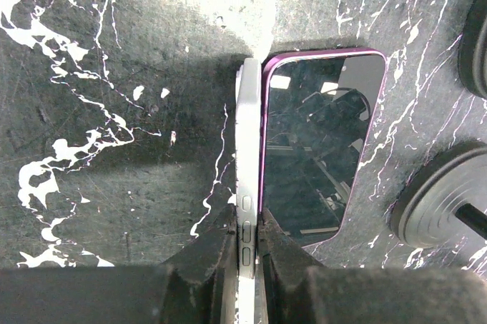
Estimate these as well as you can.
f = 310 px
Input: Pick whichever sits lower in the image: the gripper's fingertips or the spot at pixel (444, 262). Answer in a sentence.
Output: In the image, the spot at pixel (444, 262) appears lower than the gripper's fingertips.
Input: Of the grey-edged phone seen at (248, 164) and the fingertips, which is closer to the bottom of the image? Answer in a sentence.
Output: The fingertips are closer to the bottom edge than the grey-edged phone seen at (248, 164).
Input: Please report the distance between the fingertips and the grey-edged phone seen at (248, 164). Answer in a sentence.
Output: The grey-edged phone seen at (248, 164) lies roughly 58 millimeters from the fingertips.
